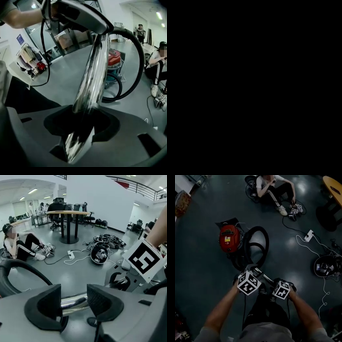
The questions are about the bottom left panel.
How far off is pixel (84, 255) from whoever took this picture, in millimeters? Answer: 1276
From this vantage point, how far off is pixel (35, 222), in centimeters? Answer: 252.9
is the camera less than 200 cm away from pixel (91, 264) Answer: yes
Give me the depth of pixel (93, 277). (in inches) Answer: 36.9
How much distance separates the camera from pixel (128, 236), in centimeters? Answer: 302.1
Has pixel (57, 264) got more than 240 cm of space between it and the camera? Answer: no
